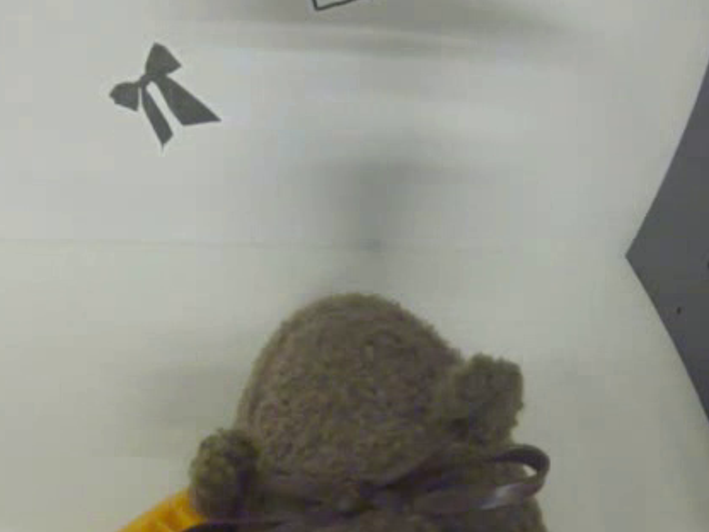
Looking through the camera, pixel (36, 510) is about 149 mm away.
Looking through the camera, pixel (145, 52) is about 180 mm away.
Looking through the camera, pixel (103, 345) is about 212 mm away.
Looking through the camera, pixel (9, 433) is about 170 mm away.
